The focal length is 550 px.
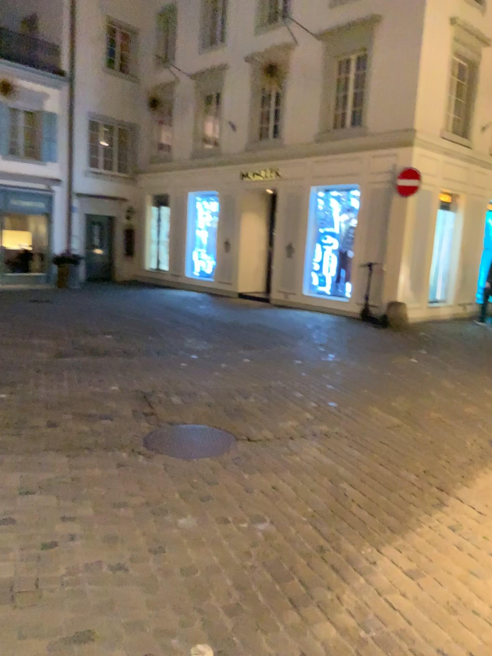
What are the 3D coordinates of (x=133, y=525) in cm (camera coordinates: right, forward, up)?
(-59, 291, -108)

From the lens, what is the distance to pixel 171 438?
14.2 feet

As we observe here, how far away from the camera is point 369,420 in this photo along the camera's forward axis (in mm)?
4930

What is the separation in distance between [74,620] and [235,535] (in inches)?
36.8

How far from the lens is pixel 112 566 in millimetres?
2529

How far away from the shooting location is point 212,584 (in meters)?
2.43

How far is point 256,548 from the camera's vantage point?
2744 mm

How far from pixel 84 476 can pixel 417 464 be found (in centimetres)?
232

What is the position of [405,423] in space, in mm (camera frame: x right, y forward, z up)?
(1416, 4867, -904)

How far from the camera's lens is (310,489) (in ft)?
11.5

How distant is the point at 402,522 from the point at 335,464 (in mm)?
885

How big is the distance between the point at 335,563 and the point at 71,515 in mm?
1428

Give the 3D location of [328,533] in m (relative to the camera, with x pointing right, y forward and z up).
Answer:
(0.44, 2.94, -1.14)

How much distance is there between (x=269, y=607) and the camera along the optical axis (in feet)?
7.54

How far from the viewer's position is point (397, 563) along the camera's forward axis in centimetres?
267

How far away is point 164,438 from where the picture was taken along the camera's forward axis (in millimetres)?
4324
